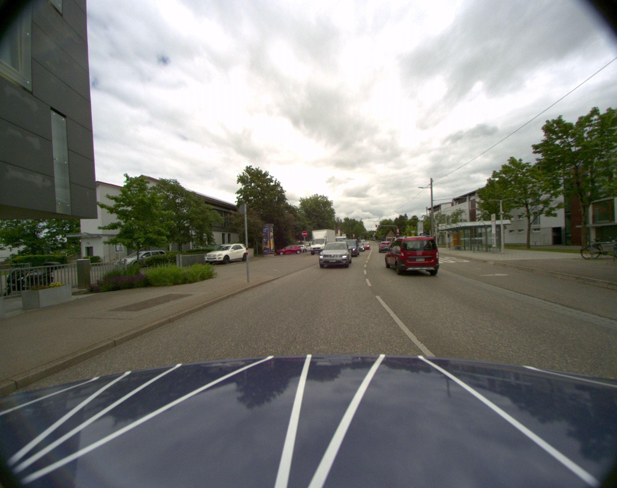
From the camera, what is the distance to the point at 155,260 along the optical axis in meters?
17.4

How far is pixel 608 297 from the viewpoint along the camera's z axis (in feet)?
18.4

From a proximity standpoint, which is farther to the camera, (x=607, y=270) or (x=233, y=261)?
(x=233, y=261)

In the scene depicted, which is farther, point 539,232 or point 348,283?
point 539,232

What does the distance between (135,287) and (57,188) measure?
3.99 metres

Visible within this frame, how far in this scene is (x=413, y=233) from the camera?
4159 cm

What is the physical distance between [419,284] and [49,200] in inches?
486

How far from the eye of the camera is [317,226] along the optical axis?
218 ft

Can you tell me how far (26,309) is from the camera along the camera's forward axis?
5998 mm

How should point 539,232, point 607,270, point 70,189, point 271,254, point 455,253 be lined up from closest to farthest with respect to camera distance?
point 70,189
point 607,270
point 455,253
point 271,254
point 539,232

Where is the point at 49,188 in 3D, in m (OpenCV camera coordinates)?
(-7.68, -1.71, 6.39)

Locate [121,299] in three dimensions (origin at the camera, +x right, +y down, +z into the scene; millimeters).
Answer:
(-6285, 1777, 7247)

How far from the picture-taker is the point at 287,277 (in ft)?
35.1

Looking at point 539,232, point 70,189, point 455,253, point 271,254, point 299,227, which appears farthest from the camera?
point 299,227

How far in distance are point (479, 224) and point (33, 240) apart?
2492 inches

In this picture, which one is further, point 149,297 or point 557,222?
point 557,222

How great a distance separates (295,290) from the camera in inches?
303

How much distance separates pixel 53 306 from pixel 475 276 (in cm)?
1524

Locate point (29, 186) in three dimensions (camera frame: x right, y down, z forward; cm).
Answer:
(-760, -161, 588)

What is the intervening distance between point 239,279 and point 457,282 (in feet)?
31.1

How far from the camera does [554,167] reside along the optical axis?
59.5 ft

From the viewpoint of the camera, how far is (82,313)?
18.7 feet

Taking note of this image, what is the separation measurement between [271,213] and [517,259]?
2552 cm
